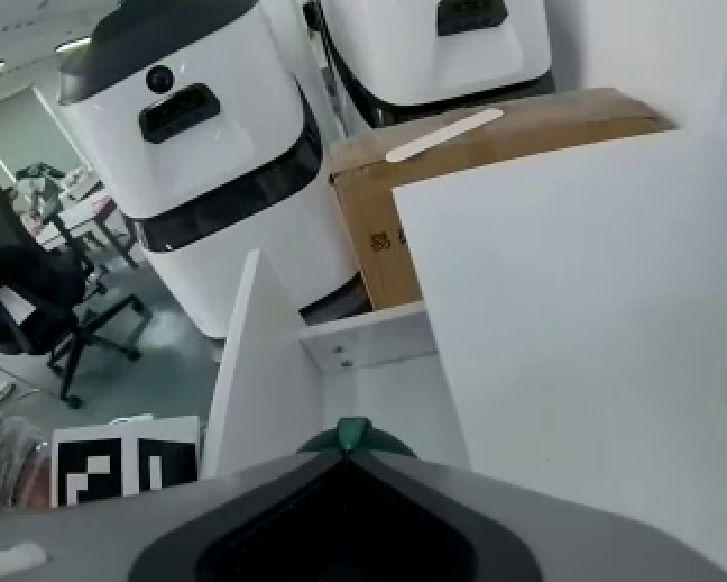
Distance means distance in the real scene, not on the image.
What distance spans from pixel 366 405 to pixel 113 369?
1.519 meters

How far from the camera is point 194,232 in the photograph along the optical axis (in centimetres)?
72.8

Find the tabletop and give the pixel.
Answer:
(696, 331)

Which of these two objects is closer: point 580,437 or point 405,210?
point 580,437

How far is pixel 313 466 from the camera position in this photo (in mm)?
94

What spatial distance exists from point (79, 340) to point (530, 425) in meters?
1.803

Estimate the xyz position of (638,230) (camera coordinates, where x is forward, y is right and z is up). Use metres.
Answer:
(0.183, 0.177, 0.039)

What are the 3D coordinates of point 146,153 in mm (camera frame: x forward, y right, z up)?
(595, -443, 281)

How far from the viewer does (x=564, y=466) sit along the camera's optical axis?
114mm

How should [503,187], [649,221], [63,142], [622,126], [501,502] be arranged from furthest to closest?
[63,142]
[622,126]
[503,187]
[649,221]
[501,502]

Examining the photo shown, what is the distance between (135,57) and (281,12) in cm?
90.9

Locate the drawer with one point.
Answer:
(245, 365)

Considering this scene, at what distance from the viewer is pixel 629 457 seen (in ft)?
0.352

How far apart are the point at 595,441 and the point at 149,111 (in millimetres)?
783

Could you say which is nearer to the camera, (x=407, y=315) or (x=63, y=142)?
(x=407, y=315)

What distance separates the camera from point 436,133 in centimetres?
54.1

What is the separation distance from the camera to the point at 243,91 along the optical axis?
0.607 m

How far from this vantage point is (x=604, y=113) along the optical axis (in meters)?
0.484

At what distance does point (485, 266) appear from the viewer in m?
0.197
